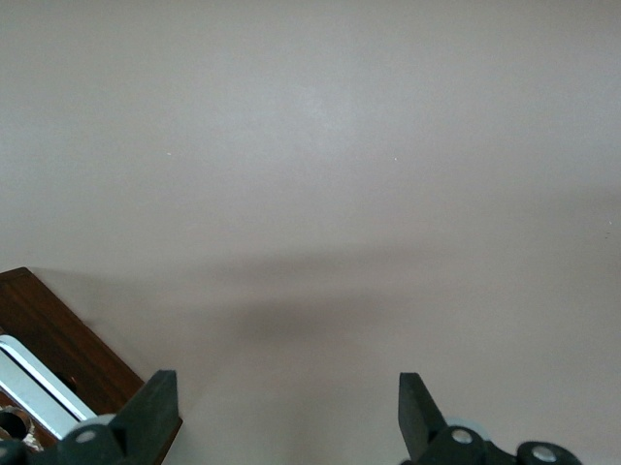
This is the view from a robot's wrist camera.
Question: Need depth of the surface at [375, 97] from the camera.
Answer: 53.8cm

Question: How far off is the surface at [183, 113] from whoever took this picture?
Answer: 53.9cm

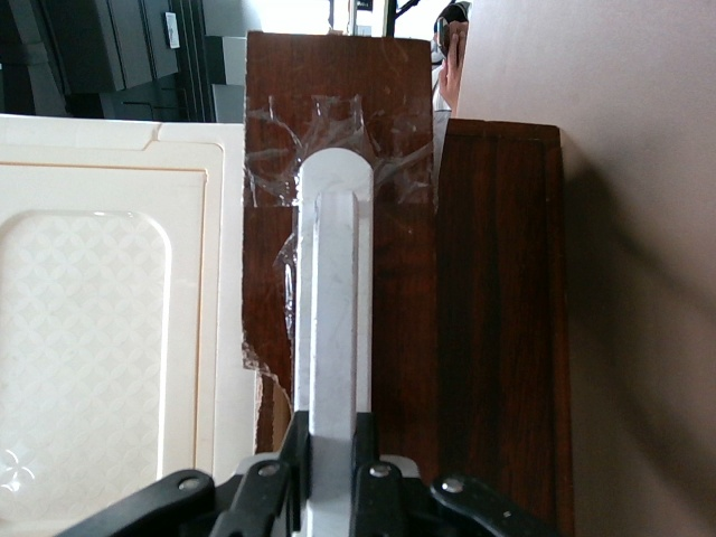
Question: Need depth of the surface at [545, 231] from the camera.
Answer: 30.5cm

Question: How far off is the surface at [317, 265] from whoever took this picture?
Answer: 13.7cm

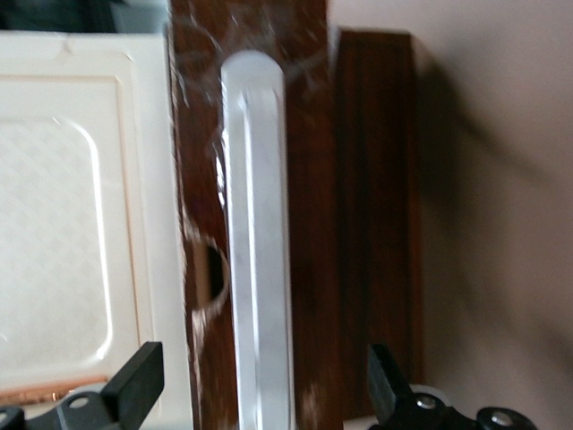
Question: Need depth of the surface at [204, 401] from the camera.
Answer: 18.8cm

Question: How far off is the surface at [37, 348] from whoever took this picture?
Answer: 28.5cm

